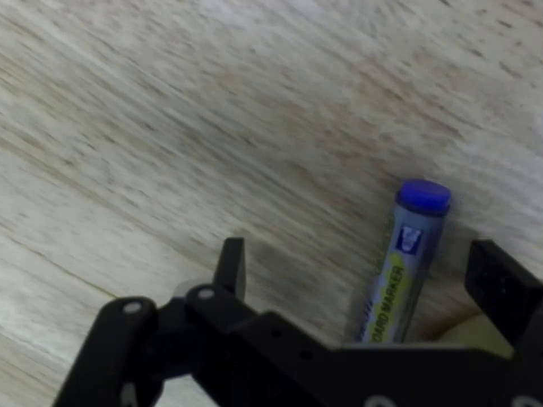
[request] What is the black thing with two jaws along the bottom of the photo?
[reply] A gripper
[request] What is the distance between the camera and the marker at 409,256 in inches?
[reply] 5.7 inches
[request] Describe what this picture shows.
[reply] A board marker with a blue end lies on a light wood-grain surface between the black jaws of a gripper, with part of a pale yellowish object behind the gripper.
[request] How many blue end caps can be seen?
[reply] There is one blue end cap.
[request] How far off is point 461,163 from whoever took this picture in inches?
[reply] 5.8 inches
